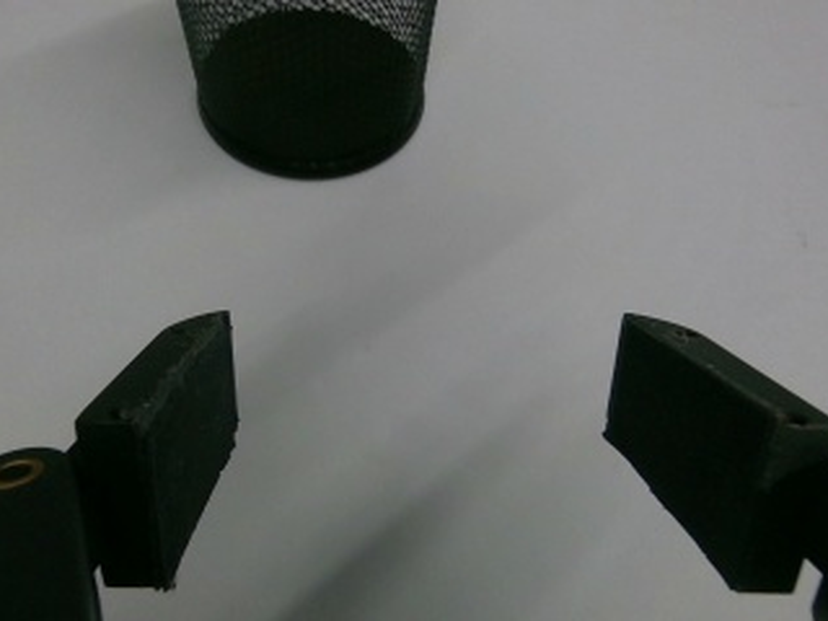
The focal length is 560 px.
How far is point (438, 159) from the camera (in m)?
0.203
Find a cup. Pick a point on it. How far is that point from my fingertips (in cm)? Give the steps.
Where the fingertips would meet: at (423, 348), depth ≈ 11.4 cm
Cup: at (311, 73), depth ≈ 16.3 cm
Forward = object depth − fingertip depth = 16.3 − 11.4 = 4.9 cm
Right of the fingertips ≈ -2.8 cm
Down from the fingertips ≈ -7.6 cm
Distance = √(forward² + right² + down²) = √(4.9² + (-2.8)² + (-7.6)²) = 9.5 cm
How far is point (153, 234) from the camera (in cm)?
18.3
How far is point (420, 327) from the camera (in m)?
0.174
